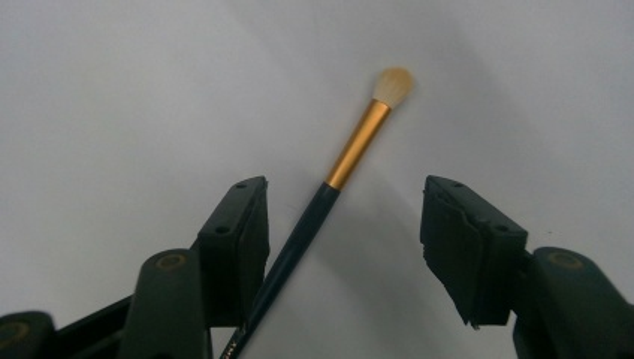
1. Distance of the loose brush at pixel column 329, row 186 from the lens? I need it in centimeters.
12.0
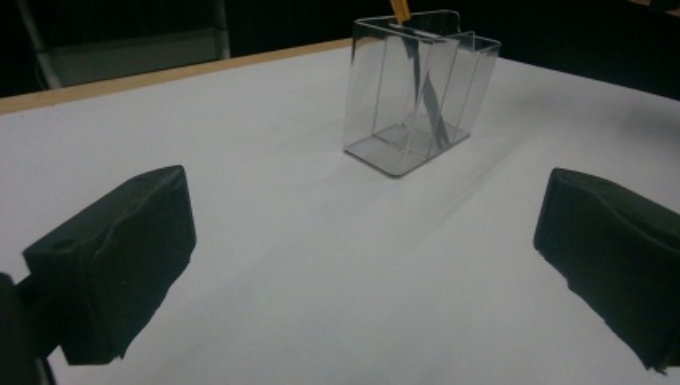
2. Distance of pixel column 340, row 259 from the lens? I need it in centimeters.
19.8
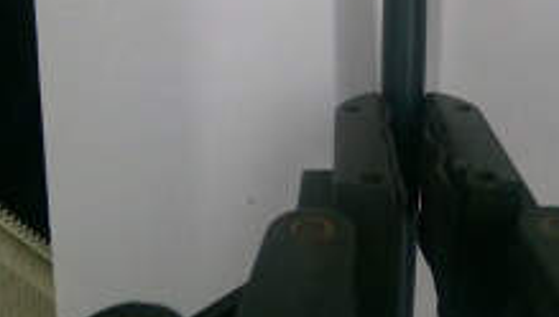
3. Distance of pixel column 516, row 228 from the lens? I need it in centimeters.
6.8
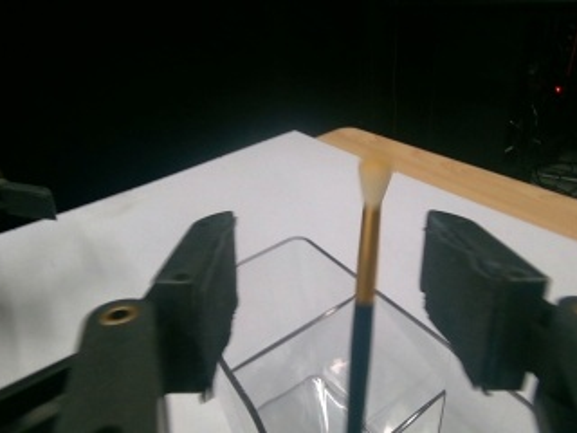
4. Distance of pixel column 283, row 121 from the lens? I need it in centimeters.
130.8
